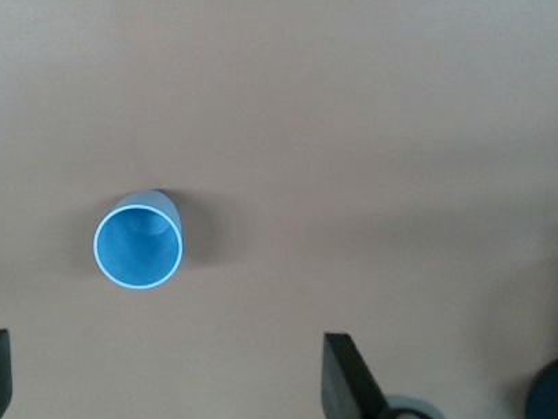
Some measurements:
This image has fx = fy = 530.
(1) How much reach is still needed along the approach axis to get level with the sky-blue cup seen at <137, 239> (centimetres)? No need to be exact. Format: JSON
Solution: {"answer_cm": 38}
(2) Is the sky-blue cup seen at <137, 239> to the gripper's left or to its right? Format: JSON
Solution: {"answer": "left"}
